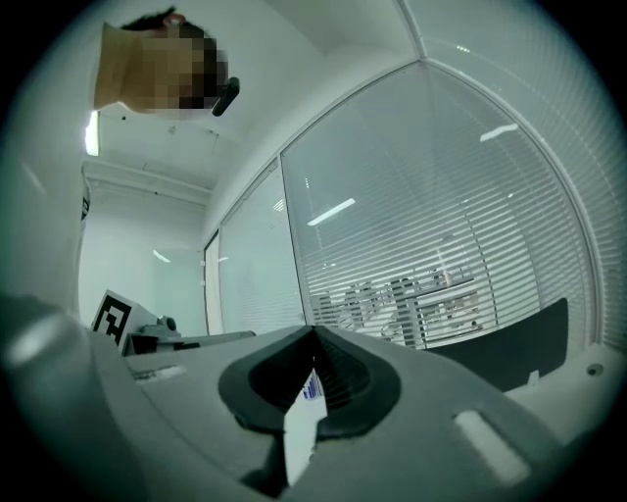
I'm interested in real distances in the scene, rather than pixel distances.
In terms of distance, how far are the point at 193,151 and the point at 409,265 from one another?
126.58 inches

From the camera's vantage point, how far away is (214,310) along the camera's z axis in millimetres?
1745

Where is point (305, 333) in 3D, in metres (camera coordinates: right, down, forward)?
(-0.006, 0.056, 0.092)

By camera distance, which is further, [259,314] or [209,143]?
[209,143]

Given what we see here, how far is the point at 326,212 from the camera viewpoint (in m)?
0.738

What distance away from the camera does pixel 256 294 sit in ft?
3.384

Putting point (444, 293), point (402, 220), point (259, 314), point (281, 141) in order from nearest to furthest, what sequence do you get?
point (444, 293) → point (402, 220) → point (259, 314) → point (281, 141)

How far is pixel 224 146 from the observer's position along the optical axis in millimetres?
1967

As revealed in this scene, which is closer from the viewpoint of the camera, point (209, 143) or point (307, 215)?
point (307, 215)

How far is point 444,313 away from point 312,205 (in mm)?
774

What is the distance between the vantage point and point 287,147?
3.430 feet

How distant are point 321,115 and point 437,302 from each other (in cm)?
129.0

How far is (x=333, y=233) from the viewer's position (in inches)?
27.41

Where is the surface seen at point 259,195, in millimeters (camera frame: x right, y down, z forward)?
(-484, -493, 1227)

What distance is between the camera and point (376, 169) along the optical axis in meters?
0.592

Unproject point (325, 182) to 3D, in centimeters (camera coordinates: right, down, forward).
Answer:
(6.7, -37.5, 76.8)

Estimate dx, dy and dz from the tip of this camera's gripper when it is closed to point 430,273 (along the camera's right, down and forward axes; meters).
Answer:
(0.407, 0.022, 0.319)

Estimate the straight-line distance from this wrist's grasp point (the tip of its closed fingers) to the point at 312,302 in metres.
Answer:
0.647

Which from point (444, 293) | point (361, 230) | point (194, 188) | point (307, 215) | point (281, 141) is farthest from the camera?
point (194, 188)

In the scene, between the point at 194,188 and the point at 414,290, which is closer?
the point at 414,290

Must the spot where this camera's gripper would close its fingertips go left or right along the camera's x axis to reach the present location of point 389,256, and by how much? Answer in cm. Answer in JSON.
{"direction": "right", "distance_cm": 29.6}

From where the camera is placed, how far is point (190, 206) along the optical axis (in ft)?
8.193

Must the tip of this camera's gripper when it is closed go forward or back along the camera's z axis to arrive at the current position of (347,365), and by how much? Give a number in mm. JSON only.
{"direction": "back", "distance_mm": 42}

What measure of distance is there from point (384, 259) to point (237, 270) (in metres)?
1.240

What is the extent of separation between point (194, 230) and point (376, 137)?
10.494 feet

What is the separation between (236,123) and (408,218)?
2638 millimetres

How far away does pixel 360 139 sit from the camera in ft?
2.162
